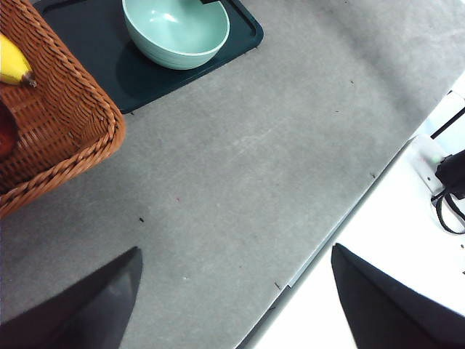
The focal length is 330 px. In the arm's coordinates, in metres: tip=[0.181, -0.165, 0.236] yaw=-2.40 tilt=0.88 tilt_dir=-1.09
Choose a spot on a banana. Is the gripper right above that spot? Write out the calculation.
Banana: pixel (15, 67)
Where the gripper would land: (169, 311)
Gap right in the image ≈ -0.162 m
Gap up in the image ≈ 0.190 m
Image right, in the arm's axes = (cos(yaw), sin(yaw)) = (cos(-2.40), sin(-2.40)) = (-0.737, -0.675)
Image up, in the arm's axes = (-sin(yaw), cos(yaw)) = (0.675, -0.737)
Move = gap right · image right + gap up · image up = -0.162 · (-0.737, -0.675) + 0.190 · (0.675, -0.737) = (0.248, -0.031) m
New position = tip + move = (0.181, -0.165) + (0.248, -0.031) = (0.429, -0.196) m
Length of the move = √(0.248² + (-0.031)²) = 0.250 m
Lined up (within 0.02 m)? 0.250 ≥ 0.02, so no
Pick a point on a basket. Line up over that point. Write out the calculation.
Basket: pixel (70, 123)
Where the gripper would land: (169, 311)
Gap right in the image ≈ -0.115 m
Gap up in the image ≈ 0.163 m
Image right, in the arm's axes = (cos(yaw), sin(yaw)) = (cos(-2.40), sin(-2.40)) = (-0.737, -0.675)
Image up, in the arm's axes = (-sin(yaw), cos(yaw)) = (0.675, -0.737)
Move = gap right · image right + gap up · image up = -0.115 · (-0.737, -0.675) + 0.163 · (0.675, -0.737) = (0.195, -0.043) m
New position = tip + move = (0.181, -0.165) + (0.195, -0.043) = (0.376, -0.208) m
Length of the move = √(0.195² + (-0.043)²) = 0.200 m
Lined up already (within 0.02 m)? 0.200 ≥ 0.02, so no
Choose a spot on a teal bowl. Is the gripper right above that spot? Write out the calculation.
Teal bowl: pixel (179, 34)
Where the gripper would land: (169, 311)
Gap right in the image ≈ -0.022 m, after correcting for the viewing angle (in raw pixels, the point is right of the landing spot)
Gap up in the image ≈ 0.335 m
Image right, in the arm's axes = (cos(yaw), sin(yaw)) = (cos(-2.40), sin(-2.40)) = (-0.737, -0.675)
Image up, in the arm's axes = (-sin(yaw), cos(yaw)) = (0.675, -0.737)
Move = gap right · image right + gap up · image up = -0.022 · (-0.737, -0.675) + 0.335 · (0.675, -0.737) = (0.242, -0.232) m
New position = tip + move = (0.181, -0.165) + (0.242, -0.232) = (0.423, -0.397) m
Length of the move = √(0.242² + (-0.232)²) = 0.335 m
Lined up (within 0.02 m)? 0.335 ≥ 0.02, so no
